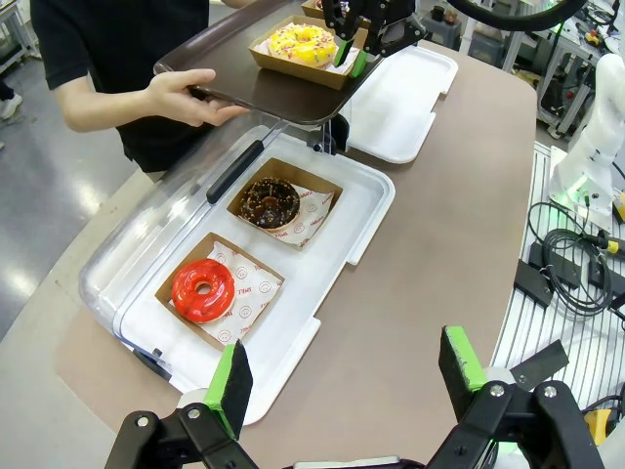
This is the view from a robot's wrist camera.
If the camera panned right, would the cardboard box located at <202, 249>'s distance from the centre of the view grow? yes
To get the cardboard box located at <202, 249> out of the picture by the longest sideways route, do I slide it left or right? right
